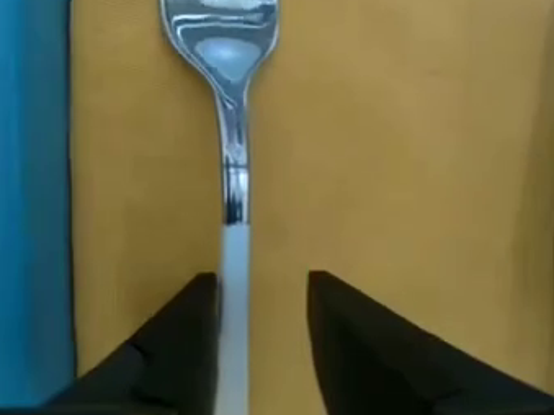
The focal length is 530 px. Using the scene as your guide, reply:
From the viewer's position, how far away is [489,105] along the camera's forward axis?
12.9 centimetres

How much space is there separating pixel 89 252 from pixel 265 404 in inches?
1.91

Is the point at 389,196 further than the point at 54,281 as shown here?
Yes

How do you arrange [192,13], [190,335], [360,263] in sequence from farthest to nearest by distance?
[360,263], [192,13], [190,335]

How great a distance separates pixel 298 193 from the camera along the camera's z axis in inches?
4.40

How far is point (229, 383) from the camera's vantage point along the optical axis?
0.106 meters

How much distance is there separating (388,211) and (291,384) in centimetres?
4.3

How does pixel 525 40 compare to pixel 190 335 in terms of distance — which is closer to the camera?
pixel 190 335

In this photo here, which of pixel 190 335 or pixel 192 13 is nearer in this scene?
pixel 190 335

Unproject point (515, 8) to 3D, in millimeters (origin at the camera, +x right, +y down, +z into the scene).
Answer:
(55, -47, 130)

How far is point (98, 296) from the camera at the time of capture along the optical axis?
0.100 meters

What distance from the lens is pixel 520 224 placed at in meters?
0.136

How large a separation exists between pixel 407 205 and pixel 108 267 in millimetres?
66

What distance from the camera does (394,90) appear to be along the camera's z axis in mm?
118

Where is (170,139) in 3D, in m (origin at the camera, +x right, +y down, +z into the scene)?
(-0.021, -0.013, 0.101)

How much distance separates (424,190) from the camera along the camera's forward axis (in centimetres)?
12.4

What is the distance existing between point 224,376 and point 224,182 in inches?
1.52

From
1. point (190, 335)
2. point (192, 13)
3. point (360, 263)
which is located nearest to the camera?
point (190, 335)

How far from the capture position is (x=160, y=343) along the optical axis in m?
0.073

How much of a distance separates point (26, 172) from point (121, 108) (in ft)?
0.074

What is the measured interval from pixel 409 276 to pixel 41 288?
0.260 ft

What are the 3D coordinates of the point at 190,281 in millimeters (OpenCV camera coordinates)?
(-17, 14, 100)

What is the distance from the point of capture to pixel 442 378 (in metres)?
0.067
